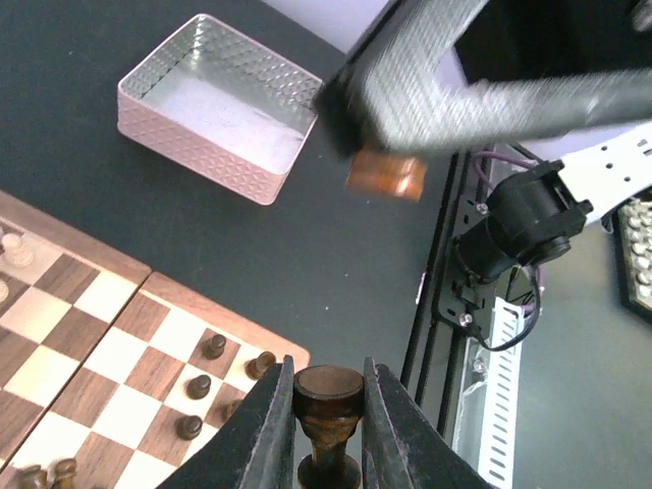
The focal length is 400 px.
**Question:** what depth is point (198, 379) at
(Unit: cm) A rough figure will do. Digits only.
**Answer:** 28

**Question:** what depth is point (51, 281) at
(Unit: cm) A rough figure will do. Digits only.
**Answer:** 28

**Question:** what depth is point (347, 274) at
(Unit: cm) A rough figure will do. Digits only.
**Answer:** 42

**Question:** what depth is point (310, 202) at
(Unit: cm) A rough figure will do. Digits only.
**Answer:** 44

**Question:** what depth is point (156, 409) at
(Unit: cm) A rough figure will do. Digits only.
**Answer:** 27

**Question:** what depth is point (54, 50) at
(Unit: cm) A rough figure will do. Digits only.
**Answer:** 41

